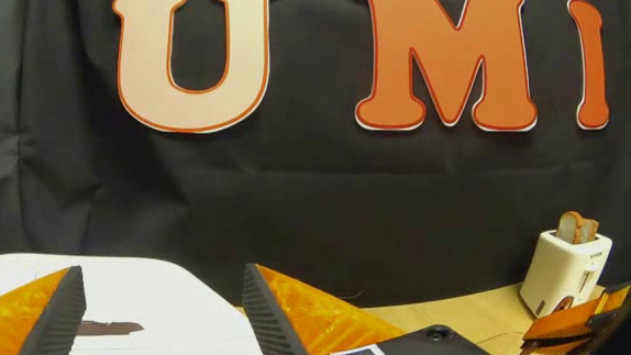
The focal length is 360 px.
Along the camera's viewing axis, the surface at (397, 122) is 57.0 cm out.
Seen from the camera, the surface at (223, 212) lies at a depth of 61.5 cm.
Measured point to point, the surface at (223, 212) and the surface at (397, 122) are 34.6 cm apart.
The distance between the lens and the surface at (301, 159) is 59.3 cm.
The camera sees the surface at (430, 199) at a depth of 62.4 cm.
